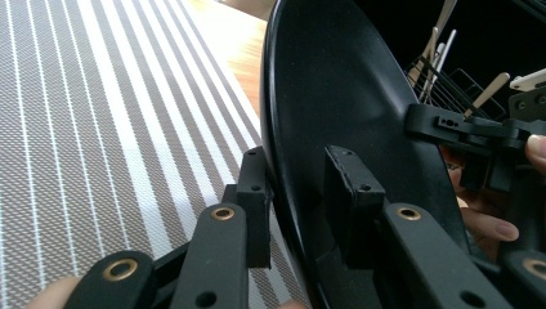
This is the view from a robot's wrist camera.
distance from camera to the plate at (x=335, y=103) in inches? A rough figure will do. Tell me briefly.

Around 7 inches.

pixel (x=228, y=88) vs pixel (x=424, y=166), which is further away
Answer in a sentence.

Pixel (x=228, y=88) is deeper.

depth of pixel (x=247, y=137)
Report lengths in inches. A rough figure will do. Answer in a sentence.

Its depth is about 11 inches.

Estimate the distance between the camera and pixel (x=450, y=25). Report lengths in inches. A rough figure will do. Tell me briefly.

Somewhere near 46 inches.

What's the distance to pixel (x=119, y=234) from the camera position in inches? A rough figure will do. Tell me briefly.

6 inches from the camera.

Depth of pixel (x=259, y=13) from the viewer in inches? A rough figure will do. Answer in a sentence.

The camera is 79 inches from pixel (x=259, y=13).

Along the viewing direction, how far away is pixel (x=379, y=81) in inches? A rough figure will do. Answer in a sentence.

It's about 9 inches away.

